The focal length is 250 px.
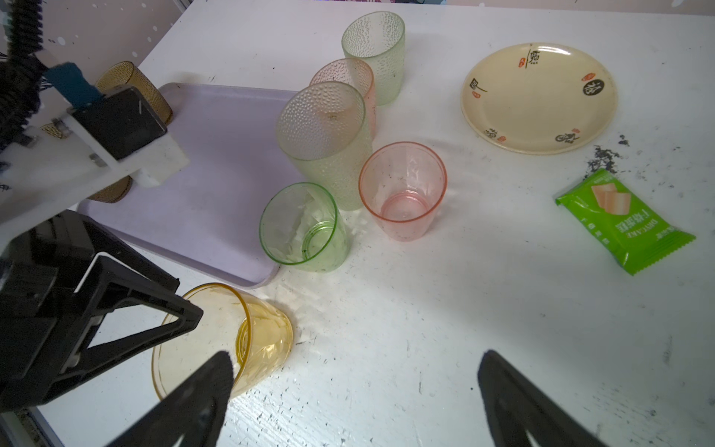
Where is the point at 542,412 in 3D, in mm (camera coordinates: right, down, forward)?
(49, 47, 65)

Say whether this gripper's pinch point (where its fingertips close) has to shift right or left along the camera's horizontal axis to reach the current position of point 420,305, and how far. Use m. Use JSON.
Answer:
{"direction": "right", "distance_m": 0.063}

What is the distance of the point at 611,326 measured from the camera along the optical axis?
0.21 metres

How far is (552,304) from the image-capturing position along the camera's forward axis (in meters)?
0.22

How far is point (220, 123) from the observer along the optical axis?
0.41m

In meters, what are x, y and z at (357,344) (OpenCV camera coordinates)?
(0.001, 0.115, 0.245)

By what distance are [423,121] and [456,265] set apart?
17.5 centimetres

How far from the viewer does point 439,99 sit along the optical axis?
1.083 ft

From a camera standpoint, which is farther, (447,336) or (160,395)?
(447,336)

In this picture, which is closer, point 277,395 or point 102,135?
point 102,135

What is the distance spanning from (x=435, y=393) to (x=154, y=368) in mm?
224

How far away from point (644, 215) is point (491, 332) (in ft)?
0.52

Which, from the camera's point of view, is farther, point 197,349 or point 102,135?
point 197,349

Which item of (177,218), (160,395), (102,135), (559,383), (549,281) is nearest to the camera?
(102,135)

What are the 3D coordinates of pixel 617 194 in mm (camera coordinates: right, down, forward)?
(235, -21, 226)

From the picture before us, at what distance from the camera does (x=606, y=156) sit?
256 millimetres

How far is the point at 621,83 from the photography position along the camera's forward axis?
28.0 centimetres

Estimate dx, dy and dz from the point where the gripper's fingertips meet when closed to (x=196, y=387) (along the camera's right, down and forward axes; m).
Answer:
(-0.046, -0.004, -0.020)

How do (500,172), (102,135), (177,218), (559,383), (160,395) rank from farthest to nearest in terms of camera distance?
(177,218)
(500,172)
(559,383)
(160,395)
(102,135)

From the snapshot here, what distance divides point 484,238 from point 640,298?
125 mm

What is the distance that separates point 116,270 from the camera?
133 millimetres

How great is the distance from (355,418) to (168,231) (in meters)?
0.33

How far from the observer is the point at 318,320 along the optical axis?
0.861 ft

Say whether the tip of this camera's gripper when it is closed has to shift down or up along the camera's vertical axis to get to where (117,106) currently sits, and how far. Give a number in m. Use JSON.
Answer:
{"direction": "up", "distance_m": 0.104}

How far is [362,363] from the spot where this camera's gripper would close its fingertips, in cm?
16.4

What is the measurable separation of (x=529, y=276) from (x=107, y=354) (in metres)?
0.32

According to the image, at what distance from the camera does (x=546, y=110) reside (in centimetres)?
28.6
